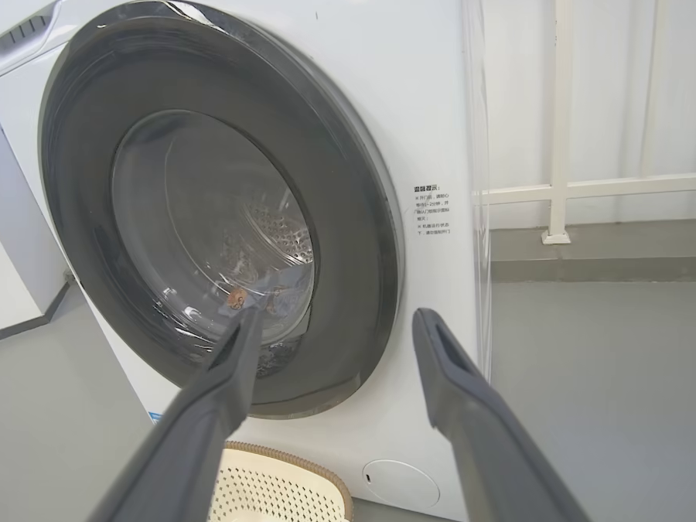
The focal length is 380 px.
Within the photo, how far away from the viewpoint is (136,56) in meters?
0.321

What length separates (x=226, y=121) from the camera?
34.2 centimetres

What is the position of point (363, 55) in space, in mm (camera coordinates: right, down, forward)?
(12, -159, 291)

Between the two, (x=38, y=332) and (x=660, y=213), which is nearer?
(x=660, y=213)

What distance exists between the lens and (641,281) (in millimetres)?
999

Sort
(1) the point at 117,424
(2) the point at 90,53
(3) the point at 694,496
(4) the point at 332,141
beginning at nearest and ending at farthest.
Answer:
(4) the point at 332,141 → (2) the point at 90,53 → (3) the point at 694,496 → (1) the point at 117,424

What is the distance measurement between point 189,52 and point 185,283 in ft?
1.044

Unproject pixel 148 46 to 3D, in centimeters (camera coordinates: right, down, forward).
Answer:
(-17.2, -18.5, 31.0)

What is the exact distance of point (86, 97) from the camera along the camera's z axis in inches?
14.29

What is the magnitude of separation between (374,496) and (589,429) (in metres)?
0.370

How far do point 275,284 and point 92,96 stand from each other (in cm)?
29.5

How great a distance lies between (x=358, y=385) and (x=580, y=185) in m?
0.905

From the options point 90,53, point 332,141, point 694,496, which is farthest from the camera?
point 694,496

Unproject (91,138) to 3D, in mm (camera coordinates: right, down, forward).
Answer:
(-286, -137, 398)

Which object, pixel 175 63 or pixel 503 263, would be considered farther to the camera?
pixel 503 263

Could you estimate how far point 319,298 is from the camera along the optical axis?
37.7 centimetres

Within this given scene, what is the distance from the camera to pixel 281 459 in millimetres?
507

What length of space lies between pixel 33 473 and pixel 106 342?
0.515 metres

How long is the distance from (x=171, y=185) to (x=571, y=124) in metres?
0.961

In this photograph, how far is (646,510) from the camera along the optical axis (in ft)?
1.621

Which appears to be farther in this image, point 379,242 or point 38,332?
point 38,332

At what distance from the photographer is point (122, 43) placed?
1.034 feet

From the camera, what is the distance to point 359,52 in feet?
0.954
